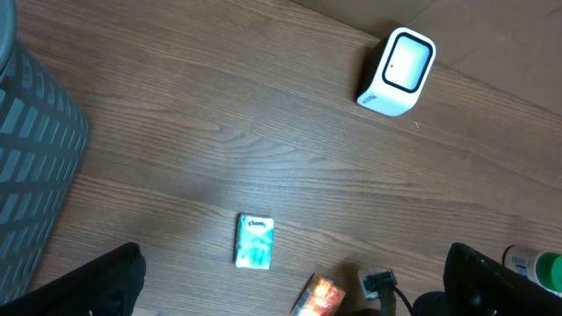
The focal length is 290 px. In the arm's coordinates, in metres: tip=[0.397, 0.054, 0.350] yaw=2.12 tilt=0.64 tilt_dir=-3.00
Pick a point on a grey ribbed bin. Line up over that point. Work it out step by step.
Grey ribbed bin: at (44, 123)
Where the gripper would land: (215, 207)
Error right in the picture ~ -0.159 m
Error up in the picture ~ 0.081 m
Picture right, in the arm's axes = (cos(yaw), sin(yaw)) = (cos(2.12), sin(2.12)) = (-0.522, 0.853)
Picture up, in the arm's axes = (-sin(yaw), cos(yaw)) = (-0.853, -0.522)
Move = error right * picture right + error up * picture up = -0.159 * (-0.522, 0.853) + 0.081 * (-0.853, -0.522) = (0.014, -0.178) m
Goal = tip + move = (0.397, 0.054) + (0.014, -0.178) = (0.411, -0.124) m
Distance to move = sqrt(0.014**2 + (-0.178)**2) = 0.179 m
Lined up already (within 0.02 m)? 0.179 >= 0.02, so no
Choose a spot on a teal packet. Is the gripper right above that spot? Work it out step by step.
Teal packet: at (255, 237)
Where the gripper would land: (215, 207)
Error right in the picture ~ 0.057 m
Error up in the picture ~ -0.042 m
Picture right, in the arm's axes = (cos(yaw), sin(yaw)) = (cos(2.12), sin(2.12)) = (-0.522, 0.853)
Picture up, in the arm's axes = (-sin(yaw), cos(yaw)) = (-0.853, -0.522)
Move = error right * picture right + error up * picture up = 0.057 * (-0.522, 0.853) + (-0.042) * (-0.853, -0.522) = (0.006, 0.071) m
Goal = tip + move = (0.397, 0.054) + (0.006, 0.071) = (0.403, 0.125) m
Distance to move = sqrt(0.006**2 + 0.071**2) = 0.071 m
Lined up (within 0.02 m)? 0.071 >= 0.02, so no
